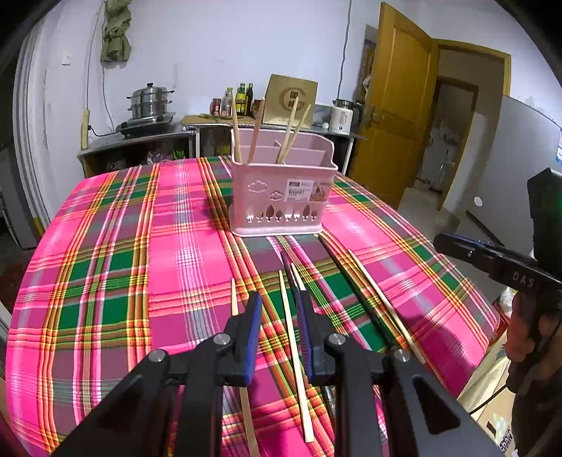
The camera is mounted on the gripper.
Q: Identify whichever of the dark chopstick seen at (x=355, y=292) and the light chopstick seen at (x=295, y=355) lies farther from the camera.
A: the dark chopstick
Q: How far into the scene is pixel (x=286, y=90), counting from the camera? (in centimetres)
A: 99.7 centimetres
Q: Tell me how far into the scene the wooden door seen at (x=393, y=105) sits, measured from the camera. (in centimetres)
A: 128.0 centimetres
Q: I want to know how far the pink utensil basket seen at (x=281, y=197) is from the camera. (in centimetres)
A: 29.4 centimetres
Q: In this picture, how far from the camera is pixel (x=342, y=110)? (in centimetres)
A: 116.2 centimetres
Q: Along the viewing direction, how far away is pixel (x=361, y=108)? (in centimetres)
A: 117.4 centimetres
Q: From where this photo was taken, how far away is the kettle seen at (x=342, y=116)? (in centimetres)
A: 118.5 centimetres
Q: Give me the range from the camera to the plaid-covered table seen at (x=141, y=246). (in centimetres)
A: 26.5 centimetres
